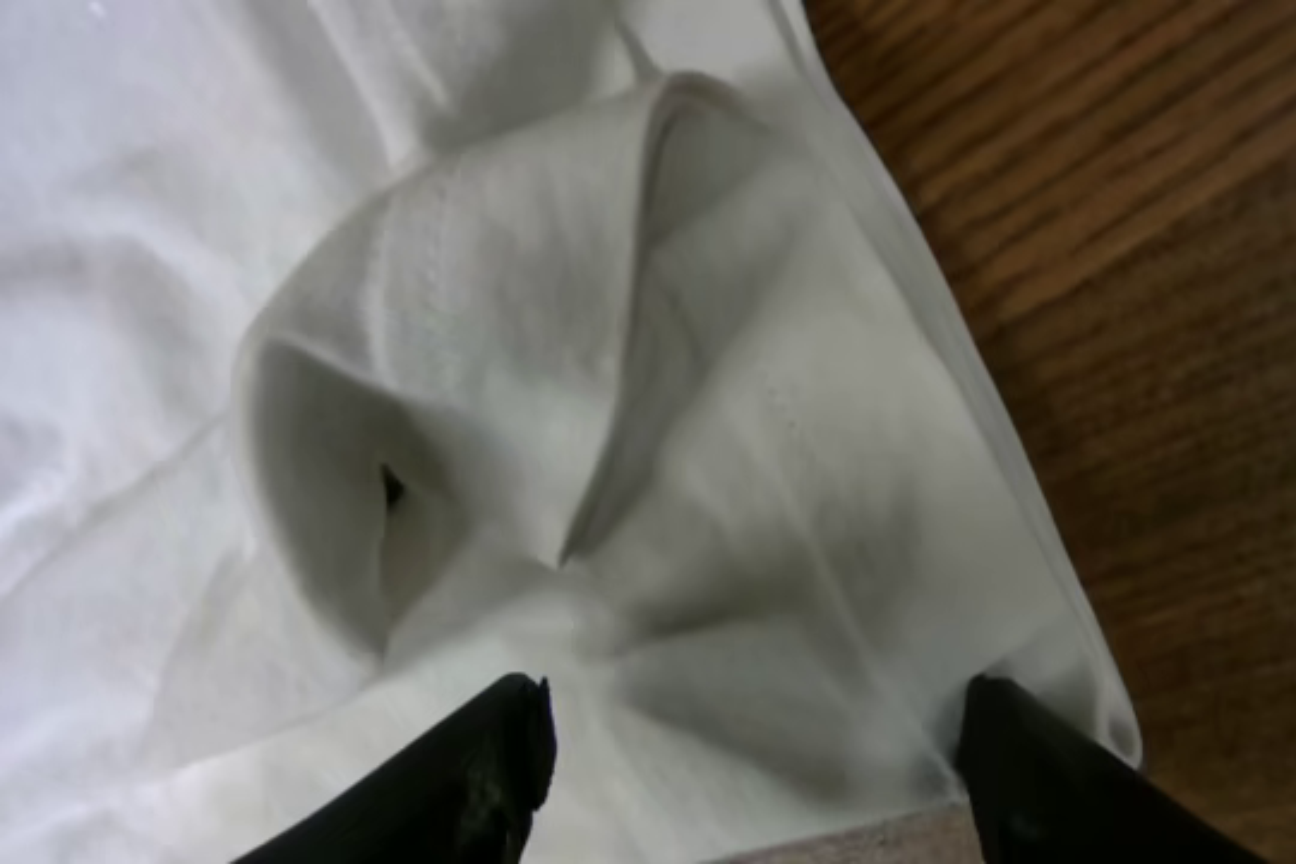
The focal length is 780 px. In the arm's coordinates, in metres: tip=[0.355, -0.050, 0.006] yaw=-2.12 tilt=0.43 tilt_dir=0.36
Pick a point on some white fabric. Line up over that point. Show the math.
White fabric: pixel (615, 325)
Going straight down, the gripper lands at: (802, 654)
Gap right in the picture: about -0.027 m
Gap up in the picture: about 0.047 m
Picture right, in the arm's axes = (cos(yaw), sin(yaw)) = (cos(-2.12), sin(-2.12)) = (-0.522, -0.853)
Picture up, in the arm's axes = (-sin(yaw), cos(yaw)) = (0.853, -0.522)
Move = gap right * picture right + gap up * picture up = -0.027 * (-0.522, -0.853) + 0.047 * (0.853, -0.522) = (0.054, -0.002) m
Target = tip + move = (0.355, -0.050) + (0.054, -0.002) = (0.409, -0.052) m
Length of the move = sqrt(0.054^2 + (-0.002)^2) = 0.054 m
Lined up to begin with (within 0.02 m)? 0.054 >= 0.02, so no
